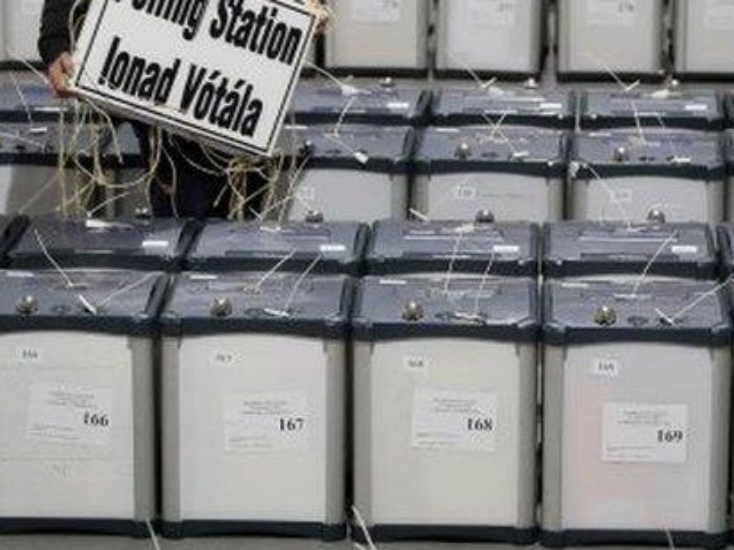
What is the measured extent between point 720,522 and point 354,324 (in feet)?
4.19

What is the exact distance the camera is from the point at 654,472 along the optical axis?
7667mm

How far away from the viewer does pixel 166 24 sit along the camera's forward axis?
908 centimetres

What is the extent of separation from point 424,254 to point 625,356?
992mm

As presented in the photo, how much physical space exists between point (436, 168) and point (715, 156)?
3.58ft

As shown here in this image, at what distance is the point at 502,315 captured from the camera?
7.65 m

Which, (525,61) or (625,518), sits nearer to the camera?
(625,518)

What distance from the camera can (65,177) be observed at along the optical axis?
9.84 metres

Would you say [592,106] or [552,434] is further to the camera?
[592,106]

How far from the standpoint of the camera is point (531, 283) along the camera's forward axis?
7.95 meters

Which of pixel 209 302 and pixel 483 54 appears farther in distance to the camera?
pixel 483 54

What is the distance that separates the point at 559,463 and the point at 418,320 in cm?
61

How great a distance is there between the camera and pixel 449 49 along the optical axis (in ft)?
49.4

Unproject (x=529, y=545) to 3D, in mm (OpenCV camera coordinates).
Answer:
(498, 829, 7783)

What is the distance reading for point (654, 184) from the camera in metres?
9.75

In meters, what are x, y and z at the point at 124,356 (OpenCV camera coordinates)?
(-0.73, 0.24, 7.69)

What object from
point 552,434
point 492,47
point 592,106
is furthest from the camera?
point 492,47

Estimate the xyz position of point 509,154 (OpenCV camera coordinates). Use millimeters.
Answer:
(553, -467, 9821)

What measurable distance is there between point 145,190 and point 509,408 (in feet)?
8.76

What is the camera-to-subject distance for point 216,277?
26.3ft

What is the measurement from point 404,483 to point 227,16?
2.19 metres

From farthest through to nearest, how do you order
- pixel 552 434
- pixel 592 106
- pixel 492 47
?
1. pixel 492 47
2. pixel 592 106
3. pixel 552 434

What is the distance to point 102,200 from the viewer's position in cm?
994
